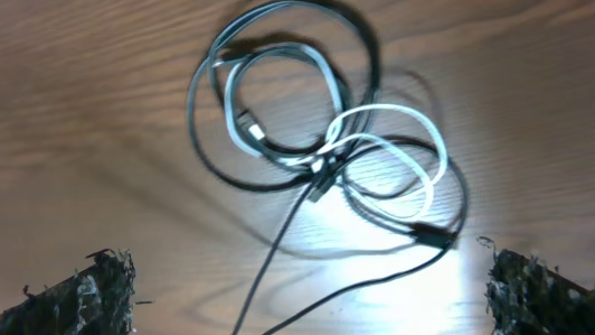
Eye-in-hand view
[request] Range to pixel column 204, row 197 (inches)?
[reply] 14.6in
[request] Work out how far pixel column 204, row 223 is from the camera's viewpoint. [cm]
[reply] 38.5cm
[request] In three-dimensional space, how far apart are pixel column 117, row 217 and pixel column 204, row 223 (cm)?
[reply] 10.3cm
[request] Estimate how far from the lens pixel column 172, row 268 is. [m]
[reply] 0.420m
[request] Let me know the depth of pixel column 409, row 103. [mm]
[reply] 294mm
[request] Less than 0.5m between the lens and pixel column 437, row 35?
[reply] yes
